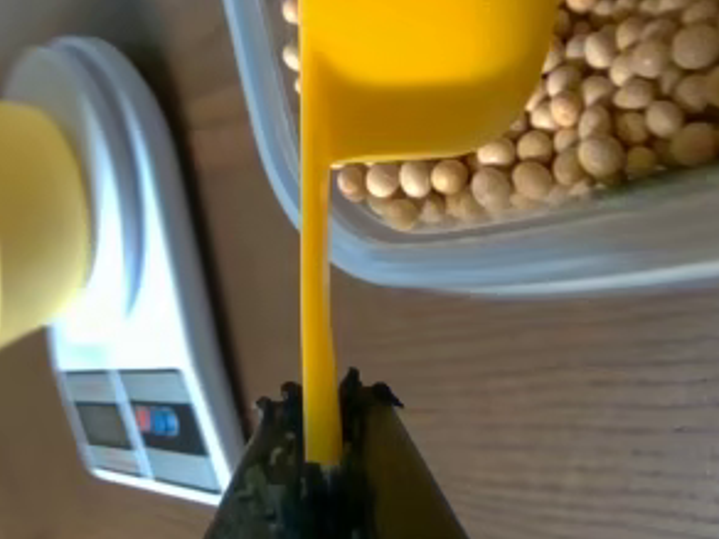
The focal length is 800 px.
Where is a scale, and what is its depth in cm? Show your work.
Position in the image: (134, 348)
Opposite edges: (62, 39), (168, 492)
Size in the image = √((168 − 62)² + (492 − 39)²) = 465 px
True size ≈ 21.4 cm
Depth = focal length × true size ÷ size in the image = 800 × 21.4 ÷ 465 = 36.8 cm
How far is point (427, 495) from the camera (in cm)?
6.9
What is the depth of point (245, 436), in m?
0.335
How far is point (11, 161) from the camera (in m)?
0.317
